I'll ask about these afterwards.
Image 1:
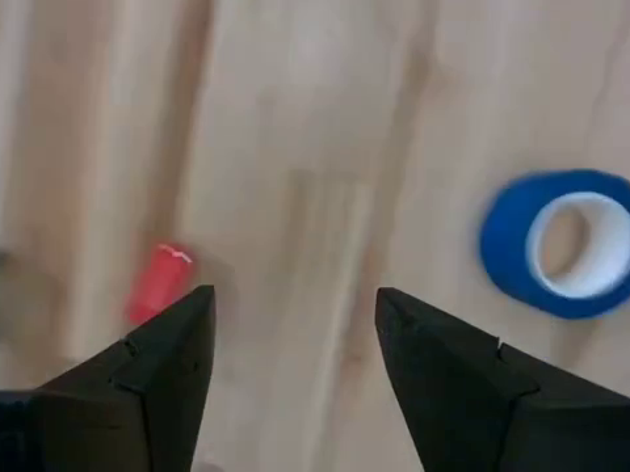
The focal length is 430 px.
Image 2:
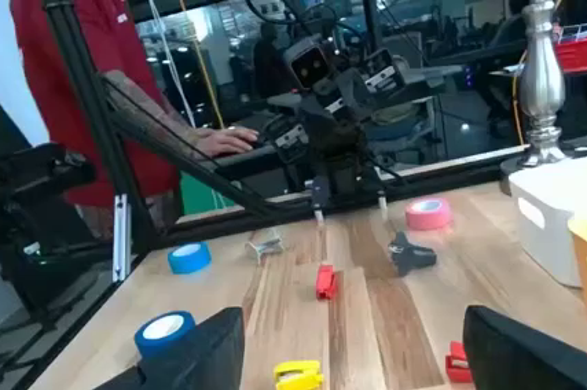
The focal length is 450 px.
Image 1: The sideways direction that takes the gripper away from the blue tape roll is left.
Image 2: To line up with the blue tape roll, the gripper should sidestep left.
